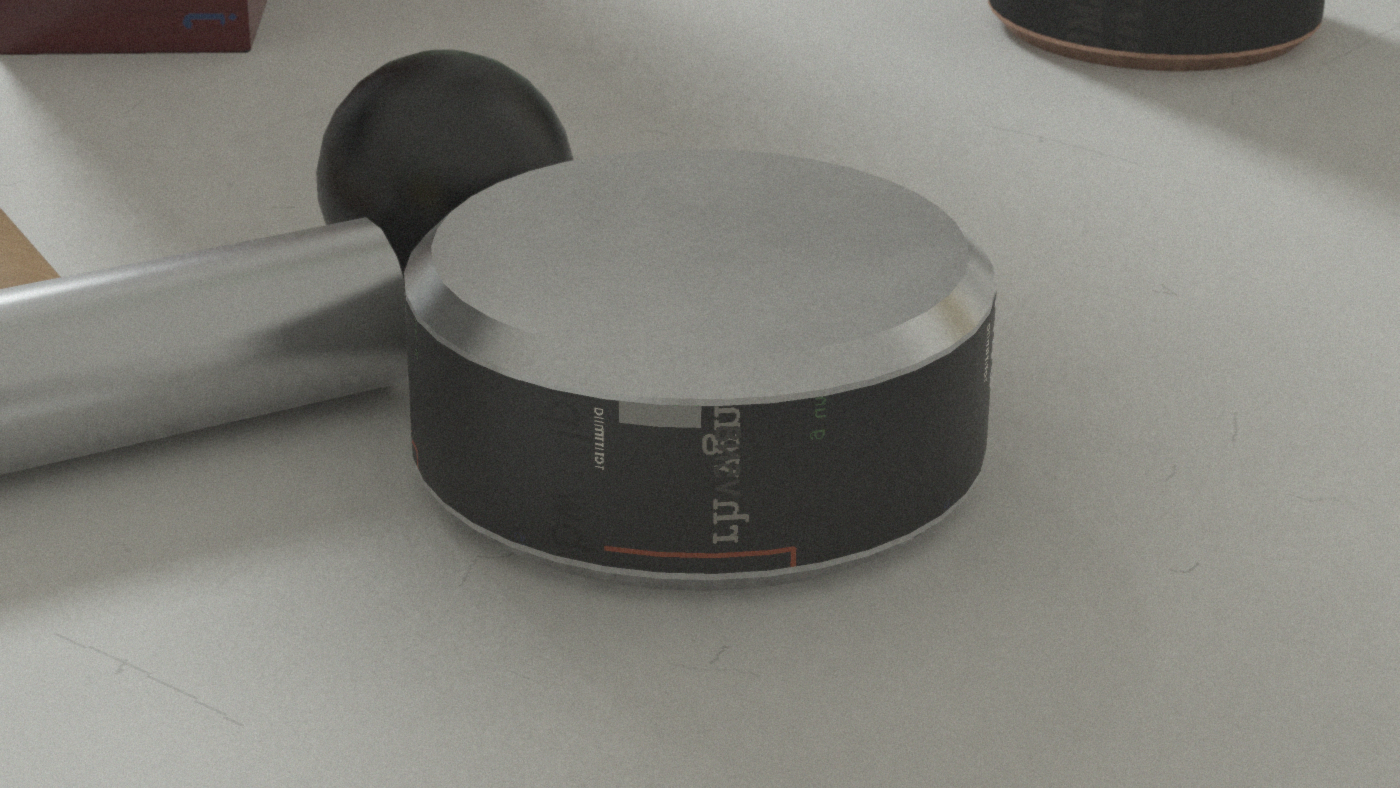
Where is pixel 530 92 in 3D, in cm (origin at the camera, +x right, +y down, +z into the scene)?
(-2.8, -4.9, 41.8)

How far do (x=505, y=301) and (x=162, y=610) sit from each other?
0.06 meters

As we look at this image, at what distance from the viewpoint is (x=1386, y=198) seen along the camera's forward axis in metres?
0.48

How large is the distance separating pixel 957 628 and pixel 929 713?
2.1 cm

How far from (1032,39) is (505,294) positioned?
236 mm

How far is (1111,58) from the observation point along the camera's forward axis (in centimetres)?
54.4

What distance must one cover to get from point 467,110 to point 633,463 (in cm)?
9.4

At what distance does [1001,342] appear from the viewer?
0.42 m

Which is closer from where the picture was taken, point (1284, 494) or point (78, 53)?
point (1284, 494)

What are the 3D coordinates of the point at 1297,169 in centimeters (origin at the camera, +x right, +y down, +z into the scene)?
(11.5, -4.3, 49.3)

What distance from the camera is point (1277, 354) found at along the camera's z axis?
0.42 m

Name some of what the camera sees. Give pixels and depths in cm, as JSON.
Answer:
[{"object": "can", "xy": [699, 366], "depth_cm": 33.2}]

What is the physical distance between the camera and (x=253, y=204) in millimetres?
473

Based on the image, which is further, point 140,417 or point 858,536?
point 140,417

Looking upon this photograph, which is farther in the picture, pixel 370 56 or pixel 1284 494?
pixel 370 56

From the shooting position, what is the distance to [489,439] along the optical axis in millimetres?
345

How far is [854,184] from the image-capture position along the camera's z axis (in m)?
0.39

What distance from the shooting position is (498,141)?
1.338ft
